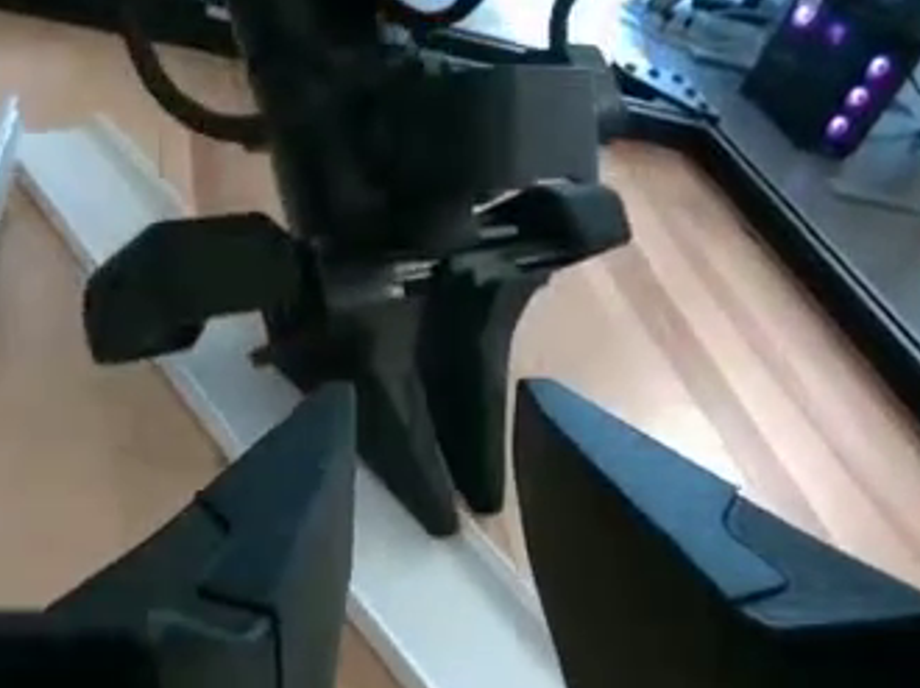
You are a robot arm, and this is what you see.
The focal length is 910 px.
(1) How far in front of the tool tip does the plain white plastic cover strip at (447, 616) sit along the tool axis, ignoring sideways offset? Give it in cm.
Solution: 10.8 centimeters.
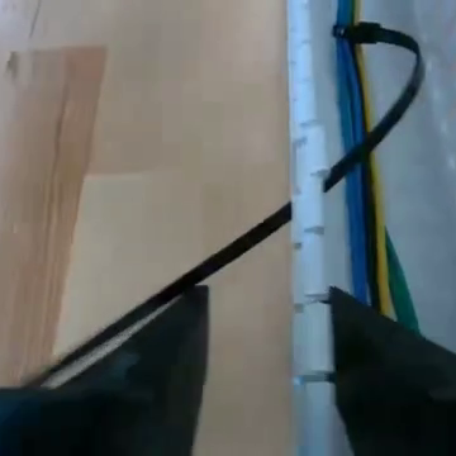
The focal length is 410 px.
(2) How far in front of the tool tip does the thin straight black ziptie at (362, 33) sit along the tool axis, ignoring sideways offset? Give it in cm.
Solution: 9.5 centimeters.
